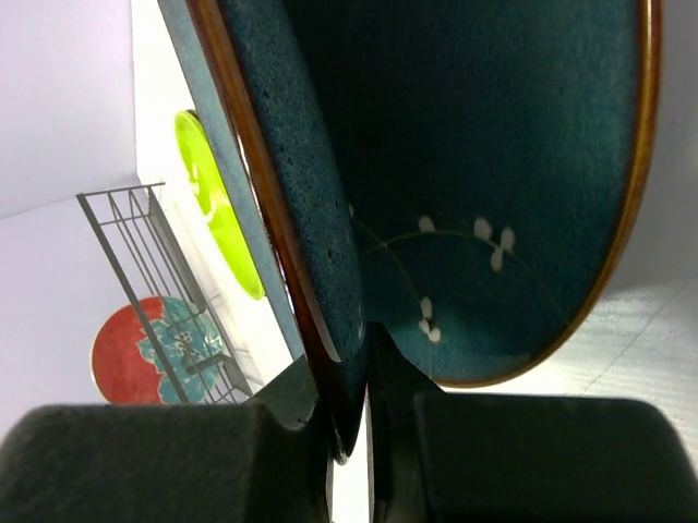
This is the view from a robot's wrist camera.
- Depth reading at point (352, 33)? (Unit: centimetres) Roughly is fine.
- ~15 centimetres
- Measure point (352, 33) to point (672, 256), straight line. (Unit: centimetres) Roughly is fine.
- ~12 centimetres
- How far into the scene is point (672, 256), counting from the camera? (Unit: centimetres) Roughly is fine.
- ~10 centimetres
